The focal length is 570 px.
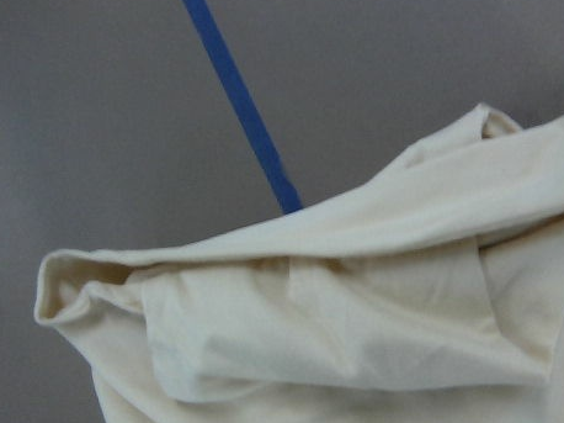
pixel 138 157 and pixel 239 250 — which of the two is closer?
pixel 239 250

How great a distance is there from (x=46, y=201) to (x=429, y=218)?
0.197 meters

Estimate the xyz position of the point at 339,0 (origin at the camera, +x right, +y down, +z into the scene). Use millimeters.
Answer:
(25, -92, 249)

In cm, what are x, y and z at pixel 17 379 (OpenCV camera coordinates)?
(-14.0, 8.9, 30.8)

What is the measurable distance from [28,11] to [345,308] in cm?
22.7

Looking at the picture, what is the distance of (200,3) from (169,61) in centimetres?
3.1

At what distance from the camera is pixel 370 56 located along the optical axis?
24.4 centimetres

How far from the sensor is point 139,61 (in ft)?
0.929

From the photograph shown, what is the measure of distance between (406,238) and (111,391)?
0.152 m

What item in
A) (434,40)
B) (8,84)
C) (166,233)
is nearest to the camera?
(434,40)

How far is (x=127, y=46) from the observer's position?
285 mm

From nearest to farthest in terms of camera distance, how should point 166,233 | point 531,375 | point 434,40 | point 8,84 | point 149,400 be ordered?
point 531,375
point 434,40
point 149,400
point 166,233
point 8,84

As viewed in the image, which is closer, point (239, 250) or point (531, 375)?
point (531, 375)

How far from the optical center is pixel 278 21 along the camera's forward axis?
25.9 centimetres

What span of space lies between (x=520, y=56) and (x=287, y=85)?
3.87 inches

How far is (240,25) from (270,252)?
0.355 ft

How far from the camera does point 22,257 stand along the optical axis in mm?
306

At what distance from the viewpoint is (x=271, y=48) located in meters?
0.260

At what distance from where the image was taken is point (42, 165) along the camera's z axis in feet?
0.991

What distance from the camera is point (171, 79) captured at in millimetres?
277

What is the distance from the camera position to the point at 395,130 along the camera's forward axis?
240 millimetres

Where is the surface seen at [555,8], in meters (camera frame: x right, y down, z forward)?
(0.107, -0.080, 0.219)

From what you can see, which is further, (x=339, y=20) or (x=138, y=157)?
(x=138, y=157)
